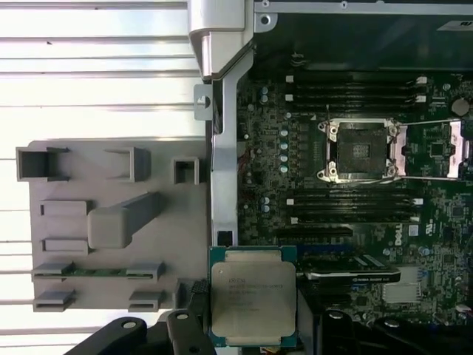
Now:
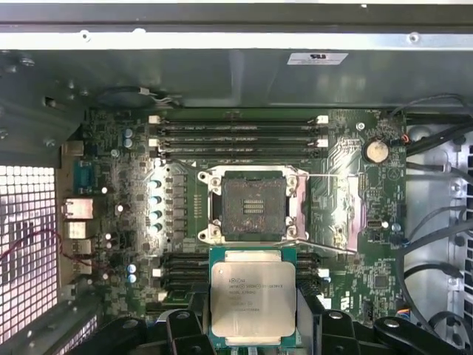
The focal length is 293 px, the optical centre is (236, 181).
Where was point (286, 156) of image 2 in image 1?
[387, 111]
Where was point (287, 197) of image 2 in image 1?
[388, 143]
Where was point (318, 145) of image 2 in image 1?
[417, 101]
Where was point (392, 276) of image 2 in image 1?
[466, 207]
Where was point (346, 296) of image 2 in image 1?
[430, 223]
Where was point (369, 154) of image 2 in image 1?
[454, 109]
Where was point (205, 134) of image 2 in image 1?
[324, 93]
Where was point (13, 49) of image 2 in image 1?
[293, 14]
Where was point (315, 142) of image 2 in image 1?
[413, 99]
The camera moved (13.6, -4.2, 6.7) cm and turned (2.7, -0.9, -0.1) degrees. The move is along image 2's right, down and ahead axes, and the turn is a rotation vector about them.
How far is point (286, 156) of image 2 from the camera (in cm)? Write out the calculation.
Same point in image 1: (387, 111)
Lens distortion: small
Without the rotation = (387, 111) rotated by (-2.7, 0.9, 0.1) degrees = (391, 125)
Parallax in x = 391 − 286 = 105 px
Pixels from centre = 391 − 236 = 155 px
Depth = (focal length × move right − pixels from centre × move ahead) / parallax = (293 × 13.6 − 155 × 6.7) / 105 = (3984.8 − 1038.5) / 105 = 2946.3 / 105 = 28.1 cm
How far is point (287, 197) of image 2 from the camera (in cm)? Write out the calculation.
Same point in image 1: (388, 143)
Lens distortion: small
Without the rotation = (388, 143) rotated by (-2.7, 0.9, 0.1) degrees = (393, 157)
Parallax in x = 393 − 287 = 106 px
Pixels from centre = 393 − 236 = 157 px
Depth = (focal length × move right − pixels from centre × move ahead) / parallax = (293 × 13.6 − 157 × 6.7) / 106 = (3984.8 − 1051.9) / 106 = 2932.9 / 106 = 27.7 cm
